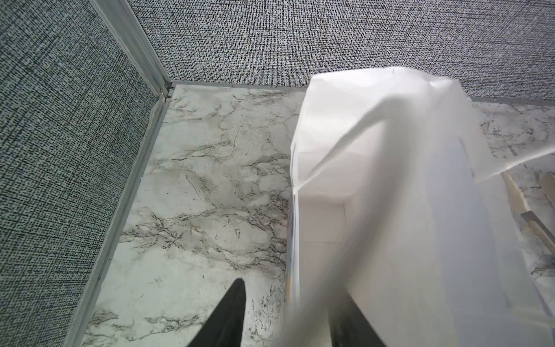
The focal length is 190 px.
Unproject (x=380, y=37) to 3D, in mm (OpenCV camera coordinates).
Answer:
(209, -290, 427)

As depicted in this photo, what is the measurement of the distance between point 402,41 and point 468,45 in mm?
148

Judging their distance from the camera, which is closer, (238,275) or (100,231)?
(238,275)

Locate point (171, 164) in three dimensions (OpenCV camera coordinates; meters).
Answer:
(-0.241, -0.027, 0.405)

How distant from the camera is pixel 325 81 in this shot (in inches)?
4.86

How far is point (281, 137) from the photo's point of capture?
0.439 m

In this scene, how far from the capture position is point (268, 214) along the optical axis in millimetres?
368

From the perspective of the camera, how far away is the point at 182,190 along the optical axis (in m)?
0.383

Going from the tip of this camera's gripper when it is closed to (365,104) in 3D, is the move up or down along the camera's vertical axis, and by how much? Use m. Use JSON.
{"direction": "up", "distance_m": 0.100}

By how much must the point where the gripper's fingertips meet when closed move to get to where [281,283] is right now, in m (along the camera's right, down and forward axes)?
(-0.007, 0.114, 0.229)

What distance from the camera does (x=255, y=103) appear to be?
478mm

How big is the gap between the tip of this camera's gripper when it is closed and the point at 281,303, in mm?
258

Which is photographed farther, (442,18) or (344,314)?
(442,18)

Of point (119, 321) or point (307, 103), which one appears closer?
point (307, 103)

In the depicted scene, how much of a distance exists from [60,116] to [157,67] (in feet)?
0.773

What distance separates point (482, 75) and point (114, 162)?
89.2cm

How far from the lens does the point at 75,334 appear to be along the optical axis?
321 mm

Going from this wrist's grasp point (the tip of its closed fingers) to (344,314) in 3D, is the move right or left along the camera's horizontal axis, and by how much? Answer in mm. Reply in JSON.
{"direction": "right", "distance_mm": 22}

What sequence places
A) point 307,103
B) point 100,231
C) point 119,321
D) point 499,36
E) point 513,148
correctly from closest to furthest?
point 307,103
point 119,321
point 100,231
point 499,36
point 513,148

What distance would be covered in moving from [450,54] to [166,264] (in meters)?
0.724

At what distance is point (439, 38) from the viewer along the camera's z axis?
0.422 meters

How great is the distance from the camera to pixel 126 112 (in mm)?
436

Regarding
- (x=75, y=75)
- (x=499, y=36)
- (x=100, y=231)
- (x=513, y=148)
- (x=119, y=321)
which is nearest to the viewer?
(x=119, y=321)

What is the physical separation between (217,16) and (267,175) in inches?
12.86

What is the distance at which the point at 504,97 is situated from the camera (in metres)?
0.528

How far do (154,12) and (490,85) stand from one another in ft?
2.678

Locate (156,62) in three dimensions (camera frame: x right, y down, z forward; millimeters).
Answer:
(-318, -265, 474)
